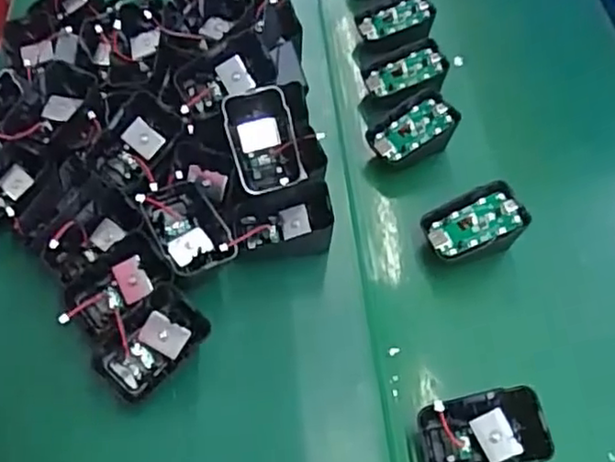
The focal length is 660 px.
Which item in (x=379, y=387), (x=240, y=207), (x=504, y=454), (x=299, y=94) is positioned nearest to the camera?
(x=504, y=454)

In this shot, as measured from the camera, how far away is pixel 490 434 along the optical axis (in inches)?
15.10

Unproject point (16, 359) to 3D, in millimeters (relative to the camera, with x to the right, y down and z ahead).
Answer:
(-189, 83, 424)

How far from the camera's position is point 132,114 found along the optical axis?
0.471 meters

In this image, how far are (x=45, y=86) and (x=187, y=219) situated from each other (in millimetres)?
145

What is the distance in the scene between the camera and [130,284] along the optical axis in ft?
1.396

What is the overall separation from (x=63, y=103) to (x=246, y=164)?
14.2cm

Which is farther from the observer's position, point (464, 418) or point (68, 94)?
point (68, 94)

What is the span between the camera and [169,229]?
44.5 cm

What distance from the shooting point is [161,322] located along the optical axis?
16.05 inches

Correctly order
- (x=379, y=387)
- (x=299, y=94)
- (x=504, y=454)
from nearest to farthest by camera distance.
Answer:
(x=504, y=454) < (x=379, y=387) < (x=299, y=94)

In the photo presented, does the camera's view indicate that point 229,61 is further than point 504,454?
Yes

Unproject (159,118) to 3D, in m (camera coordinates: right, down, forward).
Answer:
(-0.107, -0.081, 0.472)

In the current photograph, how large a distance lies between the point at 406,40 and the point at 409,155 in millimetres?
131

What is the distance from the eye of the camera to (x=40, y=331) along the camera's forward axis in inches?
16.84

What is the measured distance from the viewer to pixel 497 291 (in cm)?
47.4

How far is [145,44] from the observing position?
51.1cm

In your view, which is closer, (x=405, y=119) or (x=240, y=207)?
(x=240, y=207)

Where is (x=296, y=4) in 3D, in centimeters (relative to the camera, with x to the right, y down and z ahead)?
(-1.0, -20.6, 59.6)

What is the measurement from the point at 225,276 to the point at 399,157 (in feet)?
0.556

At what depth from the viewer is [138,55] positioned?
1.706 feet

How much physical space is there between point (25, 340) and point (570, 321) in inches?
14.68

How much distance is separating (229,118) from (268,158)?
0.039m
